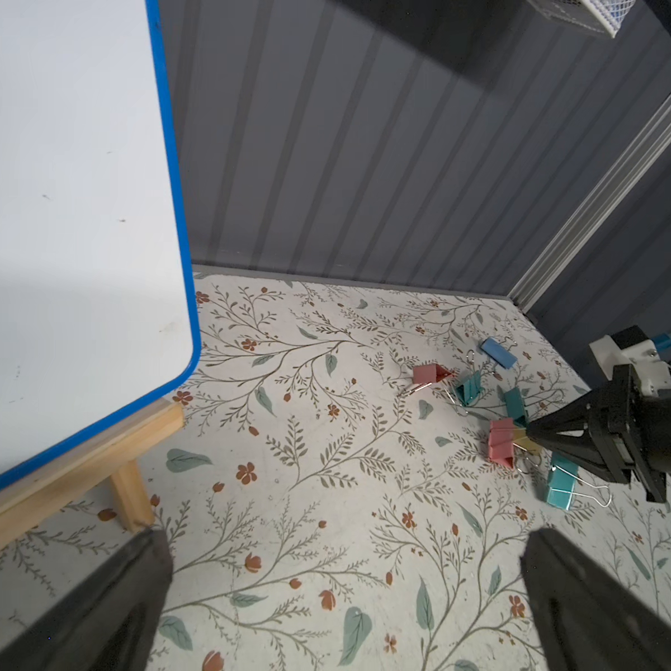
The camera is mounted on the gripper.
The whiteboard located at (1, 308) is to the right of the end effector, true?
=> No
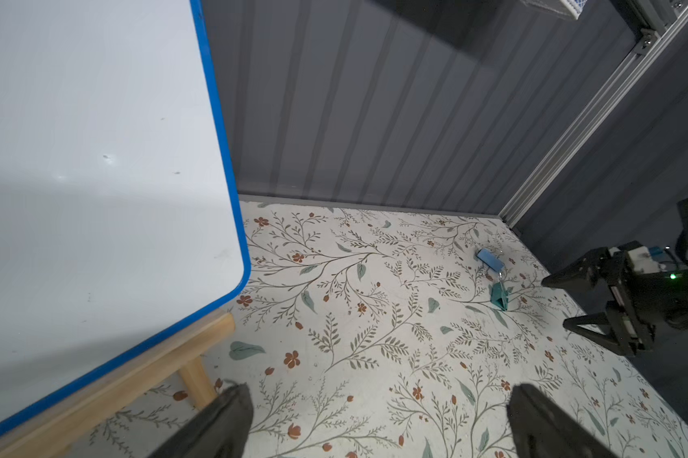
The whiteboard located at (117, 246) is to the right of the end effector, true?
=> No
